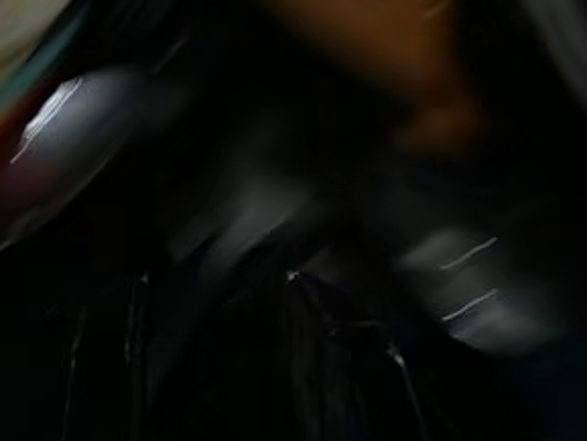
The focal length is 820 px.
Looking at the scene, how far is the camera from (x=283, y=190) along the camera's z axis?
0.234 m

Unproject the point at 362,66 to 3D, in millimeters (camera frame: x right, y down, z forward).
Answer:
(23, -54, 292)

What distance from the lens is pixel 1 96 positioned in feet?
0.752

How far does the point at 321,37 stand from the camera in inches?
12.13

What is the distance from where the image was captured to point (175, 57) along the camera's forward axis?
29.5cm

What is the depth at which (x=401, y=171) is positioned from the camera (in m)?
0.243

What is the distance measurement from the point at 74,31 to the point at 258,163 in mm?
82

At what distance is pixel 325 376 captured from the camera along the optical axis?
8.9 cm

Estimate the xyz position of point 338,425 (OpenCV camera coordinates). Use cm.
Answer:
(0.4, 2.1, 8.3)

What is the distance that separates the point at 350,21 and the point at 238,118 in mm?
80

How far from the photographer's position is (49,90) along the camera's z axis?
244mm

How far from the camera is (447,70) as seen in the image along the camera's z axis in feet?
0.976

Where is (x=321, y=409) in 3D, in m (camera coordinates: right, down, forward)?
(0.003, 0.020, 0.087)

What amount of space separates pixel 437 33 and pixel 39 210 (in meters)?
0.174

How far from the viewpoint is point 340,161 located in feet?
0.810
